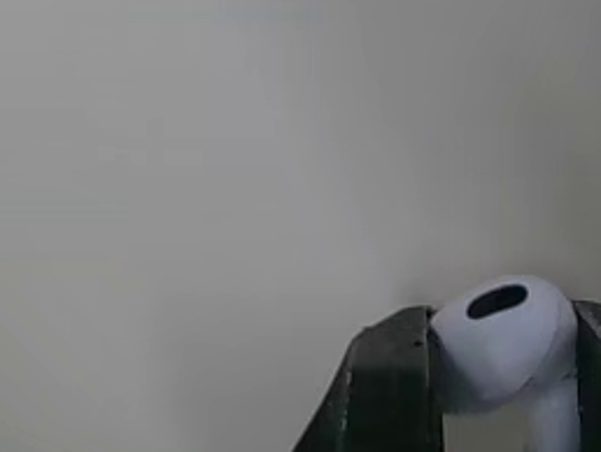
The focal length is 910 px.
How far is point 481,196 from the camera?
10.4 cm

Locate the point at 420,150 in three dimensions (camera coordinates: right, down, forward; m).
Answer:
(0.014, -0.009, 0.104)

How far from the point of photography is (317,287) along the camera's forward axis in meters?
0.11

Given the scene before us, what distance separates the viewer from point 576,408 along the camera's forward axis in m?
0.09

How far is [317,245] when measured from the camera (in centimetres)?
10.9

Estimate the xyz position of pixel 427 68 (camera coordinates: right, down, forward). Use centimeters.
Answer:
(1.5, -1.8, 10.3)

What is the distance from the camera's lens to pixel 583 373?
0.09m

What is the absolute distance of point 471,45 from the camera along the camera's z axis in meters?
0.10

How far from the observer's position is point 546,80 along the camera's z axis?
9.9cm

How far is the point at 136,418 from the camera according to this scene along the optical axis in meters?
0.12

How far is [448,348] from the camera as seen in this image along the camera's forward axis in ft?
0.30

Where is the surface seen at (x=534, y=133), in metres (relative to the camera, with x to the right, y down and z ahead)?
(0.026, -0.010, 0.100)
